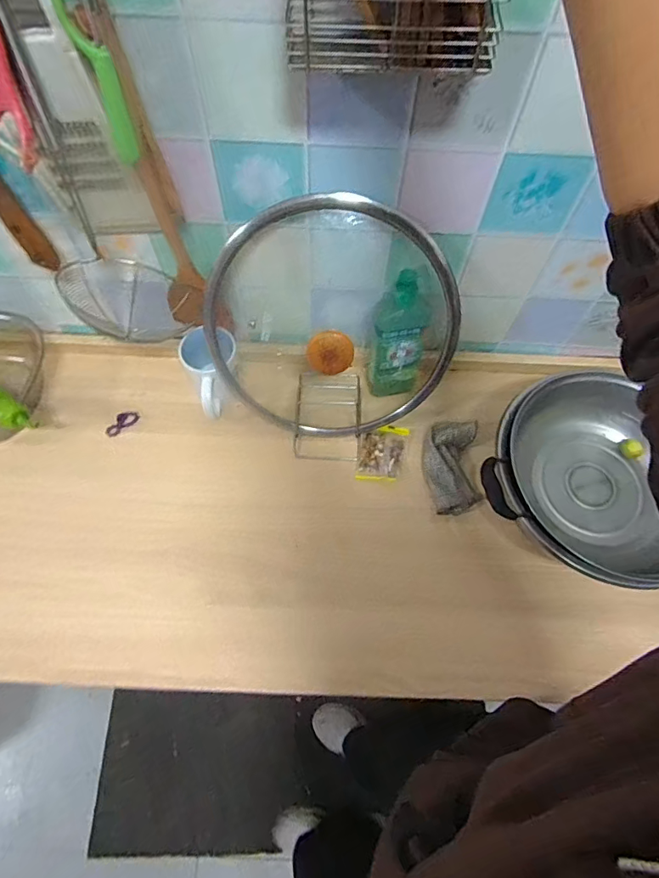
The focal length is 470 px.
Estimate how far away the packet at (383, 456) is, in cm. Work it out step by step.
Edge pixels: (357, 448), (405, 448)
Actual size ≈ 7.0 cm
Apparent size = 405 - 357 = 48 px
Distance = focal length · actual size / apparent size = 470 · 7.0 / 48 = 68.5 cm
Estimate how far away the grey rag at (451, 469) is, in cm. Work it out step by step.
Edge pixels: (448, 422), (453, 515)
Actual size ≈ 13.7 cm
Apparent size = √((453 - 448)² + (515 - 422)²) = 93 px
Distance = focal length · actual size / apparent size = 470 · 13.7 / 93 = 69.2 cm
